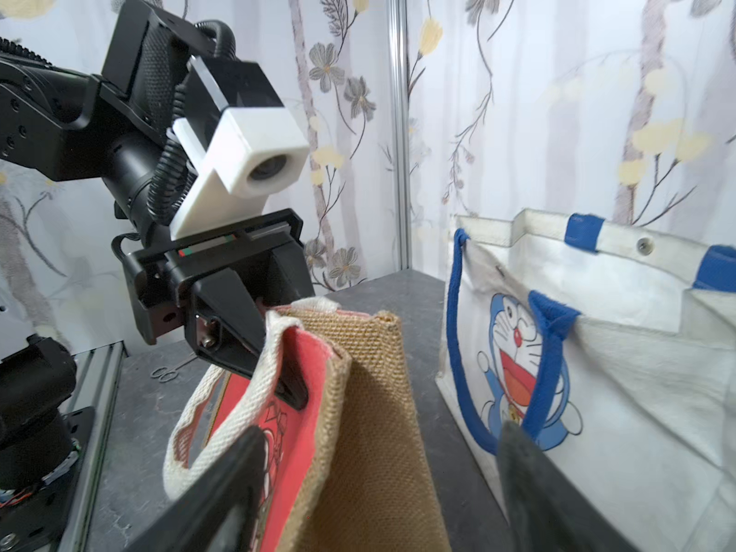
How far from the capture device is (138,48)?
0.19 m

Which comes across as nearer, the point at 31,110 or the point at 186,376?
the point at 31,110

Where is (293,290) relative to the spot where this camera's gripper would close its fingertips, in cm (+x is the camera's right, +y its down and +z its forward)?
(-4.6, -4.1, 8.7)

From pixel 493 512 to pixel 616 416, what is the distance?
0.592ft

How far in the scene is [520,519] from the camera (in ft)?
0.27

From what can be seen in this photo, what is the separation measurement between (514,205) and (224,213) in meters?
0.63

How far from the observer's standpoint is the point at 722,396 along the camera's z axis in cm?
13.7

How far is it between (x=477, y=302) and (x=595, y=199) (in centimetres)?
35.9

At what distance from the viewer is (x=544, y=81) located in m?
0.56

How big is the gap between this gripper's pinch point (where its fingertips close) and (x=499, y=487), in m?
0.30

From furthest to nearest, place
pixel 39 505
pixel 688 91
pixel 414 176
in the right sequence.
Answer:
pixel 414 176 > pixel 688 91 > pixel 39 505

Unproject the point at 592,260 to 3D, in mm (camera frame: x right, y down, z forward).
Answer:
(244, -16, 332)

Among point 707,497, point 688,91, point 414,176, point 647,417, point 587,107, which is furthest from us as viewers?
point 414,176

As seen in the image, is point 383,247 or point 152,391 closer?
point 152,391

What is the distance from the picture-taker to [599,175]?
521 mm

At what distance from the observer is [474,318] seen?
37.0cm

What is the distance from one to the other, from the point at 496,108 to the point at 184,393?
77.1 cm

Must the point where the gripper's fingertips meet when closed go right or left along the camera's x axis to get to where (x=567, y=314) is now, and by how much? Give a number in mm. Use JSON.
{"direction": "right", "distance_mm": 114}

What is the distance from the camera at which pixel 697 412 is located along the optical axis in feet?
0.48

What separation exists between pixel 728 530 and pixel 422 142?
0.83 meters

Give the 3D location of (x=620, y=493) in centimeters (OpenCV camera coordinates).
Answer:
(15.7, 12.6, 19.3)

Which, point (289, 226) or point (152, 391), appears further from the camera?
point (152, 391)

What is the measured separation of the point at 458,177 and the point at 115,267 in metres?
0.77

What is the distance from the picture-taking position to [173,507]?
0.226 feet

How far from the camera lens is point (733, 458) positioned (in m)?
0.13

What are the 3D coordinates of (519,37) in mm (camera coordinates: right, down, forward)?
(288, -422, 573)

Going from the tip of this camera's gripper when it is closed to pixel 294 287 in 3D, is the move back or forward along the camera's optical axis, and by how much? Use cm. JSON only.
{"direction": "forward", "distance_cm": 8.8}
